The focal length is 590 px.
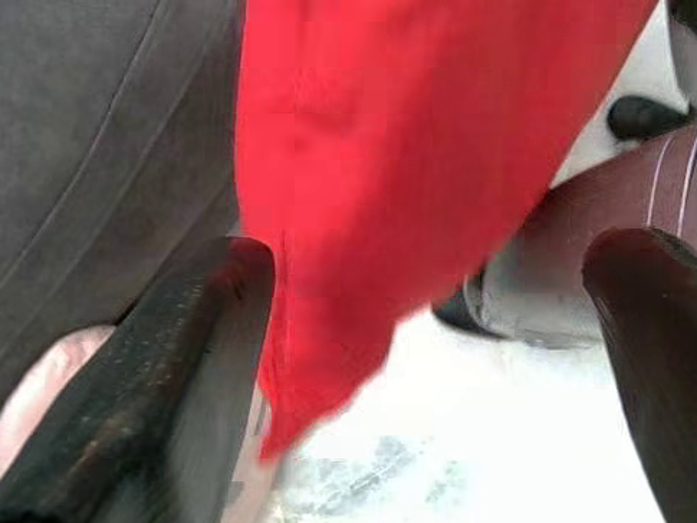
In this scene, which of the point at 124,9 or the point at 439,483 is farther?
the point at 439,483

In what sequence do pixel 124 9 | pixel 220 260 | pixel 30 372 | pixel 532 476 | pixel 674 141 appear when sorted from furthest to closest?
pixel 532 476 > pixel 30 372 > pixel 124 9 > pixel 674 141 > pixel 220 260

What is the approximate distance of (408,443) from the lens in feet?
2.330

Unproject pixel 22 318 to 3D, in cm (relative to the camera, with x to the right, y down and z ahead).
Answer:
(-23.3, 4.0, 44.0)

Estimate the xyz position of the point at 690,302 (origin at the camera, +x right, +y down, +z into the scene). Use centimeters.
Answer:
(4.3, 0.5, 7.2)

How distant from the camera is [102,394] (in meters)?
0.062

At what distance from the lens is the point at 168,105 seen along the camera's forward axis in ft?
1.398

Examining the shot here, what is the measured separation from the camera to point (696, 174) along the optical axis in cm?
17.2

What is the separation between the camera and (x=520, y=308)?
0.281 meters

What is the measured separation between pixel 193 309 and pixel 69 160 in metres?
0.378

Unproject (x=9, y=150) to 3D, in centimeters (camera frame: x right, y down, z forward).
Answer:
(-21.6, -7.2, 38.6)

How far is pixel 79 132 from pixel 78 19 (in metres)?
0.073

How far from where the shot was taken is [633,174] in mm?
203

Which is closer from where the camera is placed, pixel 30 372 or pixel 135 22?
pixel 135 22

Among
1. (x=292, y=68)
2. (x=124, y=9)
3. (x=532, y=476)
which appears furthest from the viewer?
(x=532, y=476)

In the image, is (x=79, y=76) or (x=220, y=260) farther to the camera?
(x=79, y=76)

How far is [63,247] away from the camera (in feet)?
1.419

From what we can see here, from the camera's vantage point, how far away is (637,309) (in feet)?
0.275

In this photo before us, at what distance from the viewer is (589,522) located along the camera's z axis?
0.658 meters

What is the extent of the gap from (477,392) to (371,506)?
186 mm

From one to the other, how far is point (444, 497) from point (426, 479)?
0.030 m
